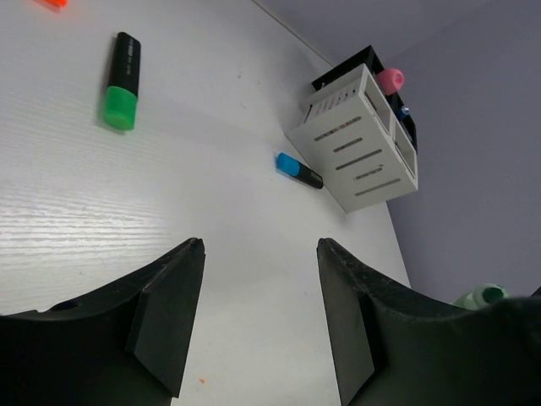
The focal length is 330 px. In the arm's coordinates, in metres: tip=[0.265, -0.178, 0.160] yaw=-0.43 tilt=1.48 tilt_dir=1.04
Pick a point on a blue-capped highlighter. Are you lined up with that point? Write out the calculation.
Blue-capped highlighter: at (286, 164)
Going straight down, the gripper lands at: (108, 304)
Gap right in the image ≈ 0.183 m
Gap up in the image ≈ 0.226 m
Image right, in the arm's axes = (cos(yaw), sin(yaw)) = (cos(-0.43), sin(-0.43)) = (0.909, -0.417)
Image up, in the arm's axes = (-sin(yaw), cos(yaw)) = (0.417, 0.909)
Move = gap right × image right + gap up × image up = 0.183 × (0.909, -0.417) + 0.226 × (0.417, 0.909) = (0.261, 0.129) m
Goal = tip + move = (0.265, -0.178) + (0.261, 0.129) = (0.526, -0.049) m
Length of the move = √(0.261² + 0.129²) = 0.291 m
Lined up (within 0.02 m)? 0.291 ≥ 0.02, so no
